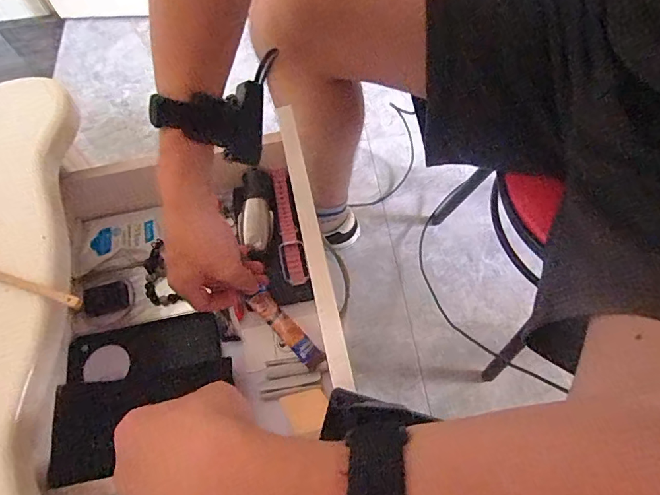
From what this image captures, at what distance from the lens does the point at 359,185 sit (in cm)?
98.0

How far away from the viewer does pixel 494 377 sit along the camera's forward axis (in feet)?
2.535

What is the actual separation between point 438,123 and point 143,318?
1.370 feet

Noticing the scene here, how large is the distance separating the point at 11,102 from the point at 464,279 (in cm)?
76.0

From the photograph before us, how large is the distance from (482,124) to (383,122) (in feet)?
1.865

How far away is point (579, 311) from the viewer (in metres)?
0.383

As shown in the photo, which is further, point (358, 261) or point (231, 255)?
point (358, 261)

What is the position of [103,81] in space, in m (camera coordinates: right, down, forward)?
(-0.627, -0.460, 1.212)

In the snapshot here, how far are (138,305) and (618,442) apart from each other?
474mm

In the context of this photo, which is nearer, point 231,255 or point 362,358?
point 231,255

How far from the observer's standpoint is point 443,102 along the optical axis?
0.520 m

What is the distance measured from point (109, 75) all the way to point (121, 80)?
0.118ft

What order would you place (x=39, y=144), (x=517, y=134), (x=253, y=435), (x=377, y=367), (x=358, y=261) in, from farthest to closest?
(x=358, y=261), (x=377, y=367), (x=517, y=134), (x=39, y=144), (x=253, y=435)

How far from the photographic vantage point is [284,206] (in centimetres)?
53.9

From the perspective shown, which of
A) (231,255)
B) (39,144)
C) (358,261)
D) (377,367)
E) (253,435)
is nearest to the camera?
(253,435)

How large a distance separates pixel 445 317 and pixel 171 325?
1.707 feet

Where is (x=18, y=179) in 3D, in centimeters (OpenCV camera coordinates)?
(-30.1, -6.6, 42.2)

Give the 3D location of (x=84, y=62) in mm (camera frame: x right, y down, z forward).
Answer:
(-695, -523, 1236)

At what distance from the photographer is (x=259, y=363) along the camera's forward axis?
473 mm

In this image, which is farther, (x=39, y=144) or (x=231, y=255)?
(x=39, y=144)

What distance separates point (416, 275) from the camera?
87.4cm

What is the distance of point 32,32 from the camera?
1.347m

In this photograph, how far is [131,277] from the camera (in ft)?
1.703
